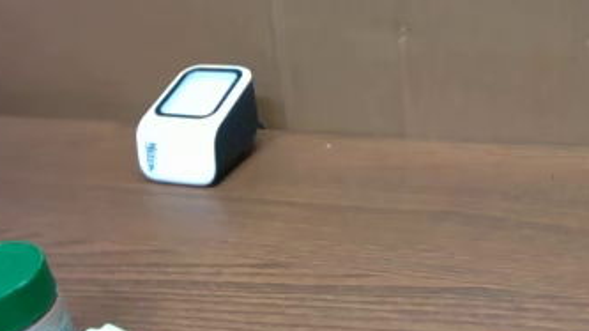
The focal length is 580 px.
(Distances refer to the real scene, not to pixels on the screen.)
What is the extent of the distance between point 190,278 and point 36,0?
520 millimetres

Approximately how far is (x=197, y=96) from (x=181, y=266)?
0.211 metres

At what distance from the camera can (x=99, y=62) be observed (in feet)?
2.621

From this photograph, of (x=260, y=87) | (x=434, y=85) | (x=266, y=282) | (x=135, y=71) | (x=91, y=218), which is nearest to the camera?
(x=266, y=282)

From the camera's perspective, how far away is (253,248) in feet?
1.578

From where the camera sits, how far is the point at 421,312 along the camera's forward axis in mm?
379

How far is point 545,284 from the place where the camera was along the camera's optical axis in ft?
1.254

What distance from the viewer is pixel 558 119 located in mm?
569

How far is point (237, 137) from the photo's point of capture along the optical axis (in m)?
0.617

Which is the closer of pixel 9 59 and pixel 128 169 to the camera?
pixel 128 169

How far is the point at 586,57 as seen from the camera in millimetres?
530

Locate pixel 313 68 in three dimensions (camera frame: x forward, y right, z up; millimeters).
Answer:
(666, 25, 112)

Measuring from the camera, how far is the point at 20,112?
2.965ft

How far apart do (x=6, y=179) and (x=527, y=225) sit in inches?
21.43

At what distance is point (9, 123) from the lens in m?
0.855

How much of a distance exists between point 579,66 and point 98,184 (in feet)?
1.656

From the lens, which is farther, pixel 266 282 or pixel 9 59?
pixel 9 59

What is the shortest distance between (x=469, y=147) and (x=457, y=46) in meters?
0.109

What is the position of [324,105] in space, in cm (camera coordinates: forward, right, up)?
(68.1, 3.8, 7.1)

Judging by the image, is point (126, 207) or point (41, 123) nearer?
point (126, 207)

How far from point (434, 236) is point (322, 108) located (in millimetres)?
269

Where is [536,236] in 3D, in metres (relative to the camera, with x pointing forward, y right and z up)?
(0.437, 0.195, -0.057)

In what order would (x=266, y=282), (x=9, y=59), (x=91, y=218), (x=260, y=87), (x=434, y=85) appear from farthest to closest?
(x=9, y=59) > (x=260, y=87) > (x=434, y=85) > (x=91, y=218) > (x=266, y=282)
